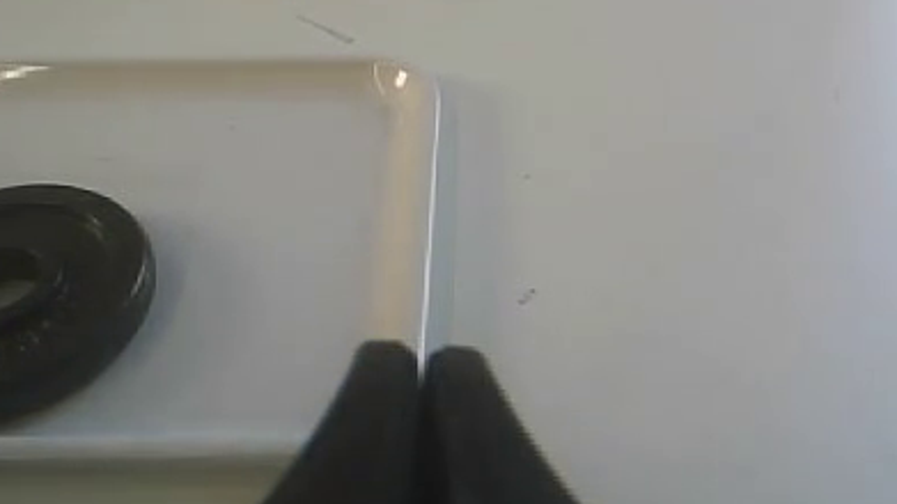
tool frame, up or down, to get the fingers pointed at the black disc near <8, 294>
Down.
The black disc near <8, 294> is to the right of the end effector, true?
No.
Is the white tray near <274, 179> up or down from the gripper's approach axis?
Down.
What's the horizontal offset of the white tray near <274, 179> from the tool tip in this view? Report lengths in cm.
5.1 cm left.
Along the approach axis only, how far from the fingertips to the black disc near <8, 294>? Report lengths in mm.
Around 227 mm.
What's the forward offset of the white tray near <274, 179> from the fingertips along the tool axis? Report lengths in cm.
Around 28.6 cm.
